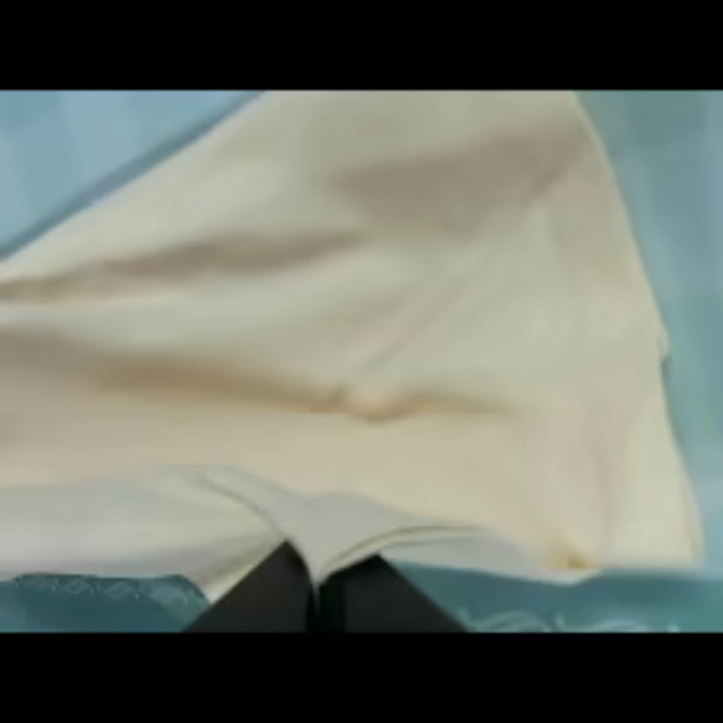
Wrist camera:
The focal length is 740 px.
How far is the spot at pixel column 334, row 572 from me, looking through this camera in mm?
=> Around 173 millimeters.
How far is the spot at pixel column 288, row 560 from me, looking through this camera in mm?
=> Around 167 millimeters.
How far is the spot at pixel column 211, row 279 from me, looking through this camera in mm?
=> Around 254 millimeters.
How far is the spot at pixel column 379, row 595 from me, looking through this camera in mm?
=> Around 147 millimeters.
How far is the spot at pixel column 718, row 385 from me, looking through this camera in mm?
=> Around 218 millimeters.
How far is the spot at pixel column 721, row 366 from me, looking through this camera in mm?
=> Around 216 millimeters.
